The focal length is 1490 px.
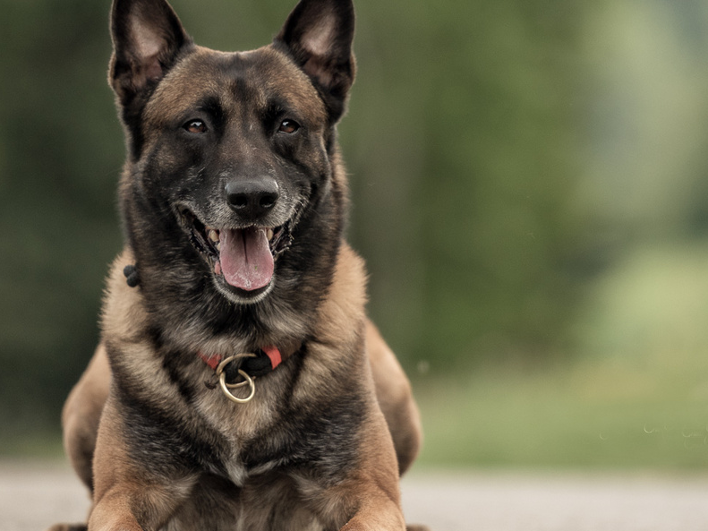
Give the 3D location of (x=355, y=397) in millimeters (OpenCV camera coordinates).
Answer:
(6, 451, 5132)

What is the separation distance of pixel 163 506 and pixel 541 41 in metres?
25.2

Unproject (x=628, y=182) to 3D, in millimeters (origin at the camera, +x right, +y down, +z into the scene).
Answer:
(12448, -3776, 67311)

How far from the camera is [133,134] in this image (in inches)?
219

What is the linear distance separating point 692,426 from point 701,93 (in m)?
52.6

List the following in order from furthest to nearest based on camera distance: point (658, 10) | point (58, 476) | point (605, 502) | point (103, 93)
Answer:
point (658, 10) > point (103, 93) > point (58, 476) > point (605, 502)

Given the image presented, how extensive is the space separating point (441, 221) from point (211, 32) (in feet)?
19.1

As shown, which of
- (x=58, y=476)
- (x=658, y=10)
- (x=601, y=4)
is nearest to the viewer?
(x=58, y=476)

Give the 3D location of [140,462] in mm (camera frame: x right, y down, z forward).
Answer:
(-708, 653, 4971)

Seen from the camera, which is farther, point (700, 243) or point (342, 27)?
point (700, 243)

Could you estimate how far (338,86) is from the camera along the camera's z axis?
5.77 m

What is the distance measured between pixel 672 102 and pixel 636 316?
35.8 meters

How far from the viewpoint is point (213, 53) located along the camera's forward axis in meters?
5.47

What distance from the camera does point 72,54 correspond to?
1044 inches

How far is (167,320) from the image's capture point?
5225 millimetres

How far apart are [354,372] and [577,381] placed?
13.5 meters

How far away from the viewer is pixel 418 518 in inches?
323

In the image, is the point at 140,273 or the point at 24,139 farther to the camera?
the point at 24,139

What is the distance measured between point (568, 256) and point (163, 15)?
24.3 meters

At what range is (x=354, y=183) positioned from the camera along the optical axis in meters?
25.7

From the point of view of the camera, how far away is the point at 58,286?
24507mm

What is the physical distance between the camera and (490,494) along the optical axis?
9.93m
